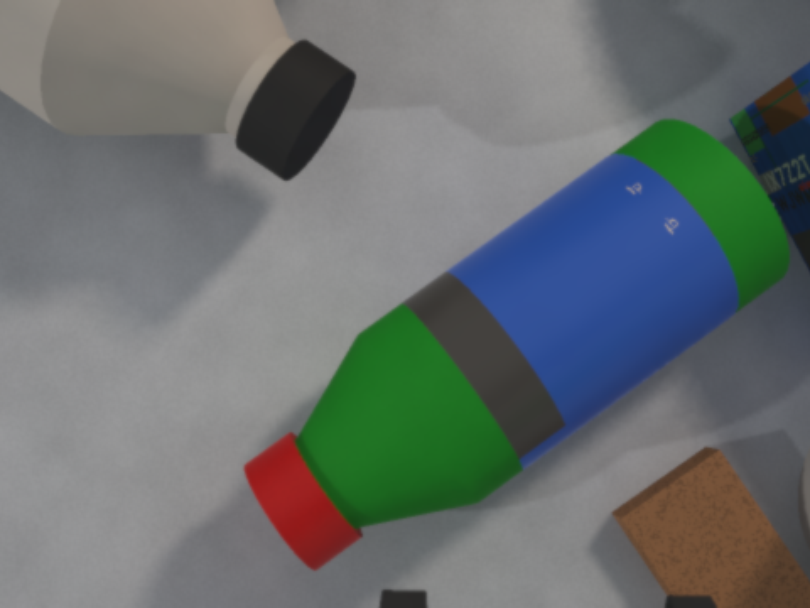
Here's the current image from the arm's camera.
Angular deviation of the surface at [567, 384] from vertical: 61 deg
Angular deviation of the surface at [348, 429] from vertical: 55 deg
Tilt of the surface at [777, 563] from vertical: 90 deg
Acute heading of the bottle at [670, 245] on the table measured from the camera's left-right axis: 36 deg
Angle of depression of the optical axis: 85 deg
